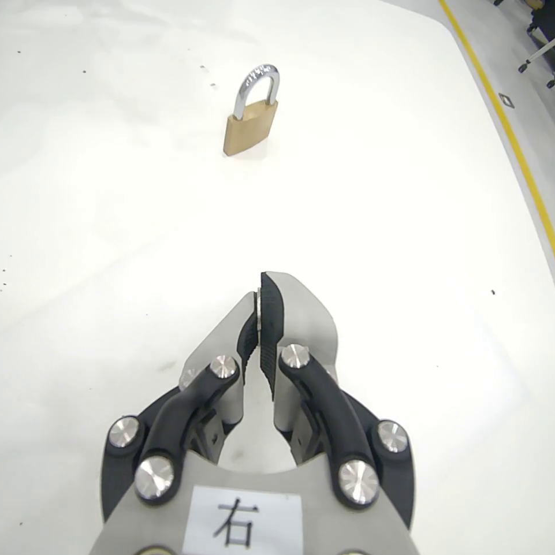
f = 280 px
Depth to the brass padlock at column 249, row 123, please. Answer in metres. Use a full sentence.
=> The brass padlock at column 249, row 123 is at a depth of 0.202m.
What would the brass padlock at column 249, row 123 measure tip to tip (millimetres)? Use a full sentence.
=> The actual length of the brass padlock at column 249, row 123 is close to 63mm.
